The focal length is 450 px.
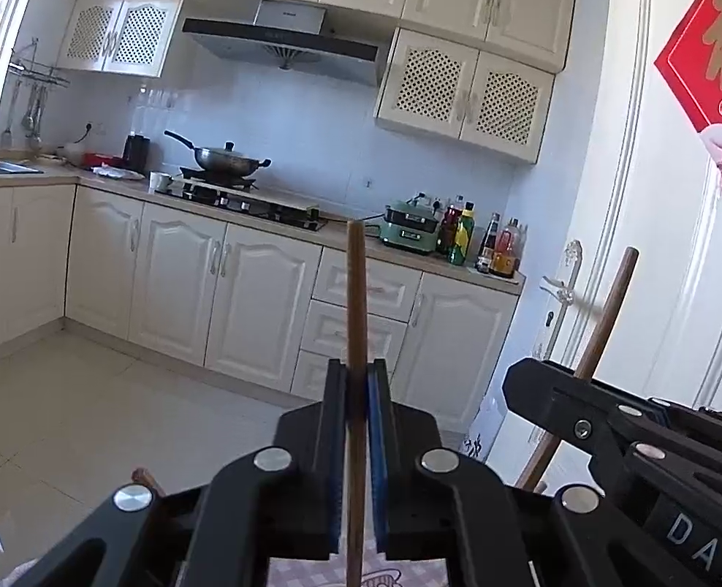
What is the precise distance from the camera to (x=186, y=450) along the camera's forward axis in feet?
4.705

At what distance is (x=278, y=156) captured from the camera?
7.167 ft

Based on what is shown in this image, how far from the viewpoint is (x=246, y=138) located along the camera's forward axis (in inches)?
85.37

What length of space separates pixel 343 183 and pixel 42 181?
1431 millimetres

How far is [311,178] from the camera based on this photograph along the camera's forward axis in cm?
220.3

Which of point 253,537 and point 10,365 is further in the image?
point 10,365

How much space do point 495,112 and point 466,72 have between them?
0.721 ft

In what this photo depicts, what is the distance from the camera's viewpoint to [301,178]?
220.4 centimetres

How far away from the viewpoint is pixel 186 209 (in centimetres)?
173.7

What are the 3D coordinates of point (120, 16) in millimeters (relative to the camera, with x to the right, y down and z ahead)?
(-1256, -1414, 1774)

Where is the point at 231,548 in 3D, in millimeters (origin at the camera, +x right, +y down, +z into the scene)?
(-19, 39, 58)

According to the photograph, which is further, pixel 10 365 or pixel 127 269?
pixel 127 269

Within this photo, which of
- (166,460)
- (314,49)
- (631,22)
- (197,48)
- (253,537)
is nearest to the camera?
(253,537)

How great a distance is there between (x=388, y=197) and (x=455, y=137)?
49.3 cm

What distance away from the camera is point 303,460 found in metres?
0.083

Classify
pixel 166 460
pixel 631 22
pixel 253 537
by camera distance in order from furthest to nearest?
pixel 166 460, pixel 631 22, pixel 253 537

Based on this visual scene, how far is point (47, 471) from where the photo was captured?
3.477ft

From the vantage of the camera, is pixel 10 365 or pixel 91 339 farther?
pixel 91 339

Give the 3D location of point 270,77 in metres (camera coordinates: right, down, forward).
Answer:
(-0.464, -1.103, 2.095)

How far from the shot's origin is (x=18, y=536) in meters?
0.792

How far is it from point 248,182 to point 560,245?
4.670 ft

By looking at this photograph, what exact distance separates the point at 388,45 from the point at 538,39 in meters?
0.725

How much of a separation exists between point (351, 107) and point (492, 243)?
96.9 centimetres
